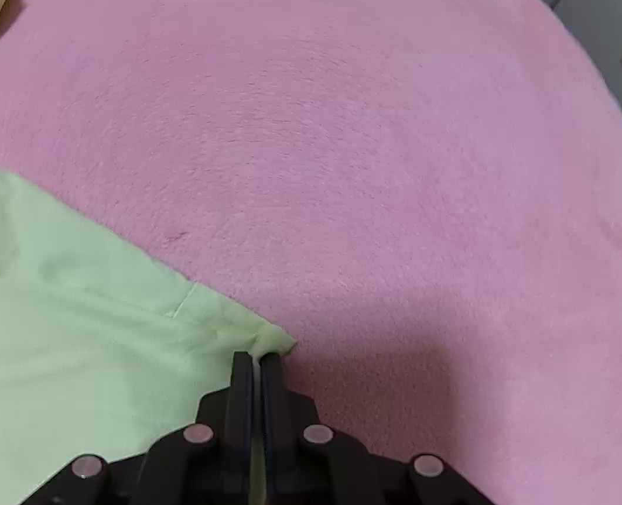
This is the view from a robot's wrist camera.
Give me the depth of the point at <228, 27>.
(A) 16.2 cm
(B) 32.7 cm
A
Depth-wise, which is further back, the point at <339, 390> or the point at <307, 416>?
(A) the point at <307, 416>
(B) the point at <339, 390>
B
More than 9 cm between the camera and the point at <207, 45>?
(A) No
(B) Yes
B
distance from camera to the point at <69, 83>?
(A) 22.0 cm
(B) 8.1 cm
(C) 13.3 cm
C
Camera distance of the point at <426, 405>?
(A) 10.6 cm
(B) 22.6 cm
A
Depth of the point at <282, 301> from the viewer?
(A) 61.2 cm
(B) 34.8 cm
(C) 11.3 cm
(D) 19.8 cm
C
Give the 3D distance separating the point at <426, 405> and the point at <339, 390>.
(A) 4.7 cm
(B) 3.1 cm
B
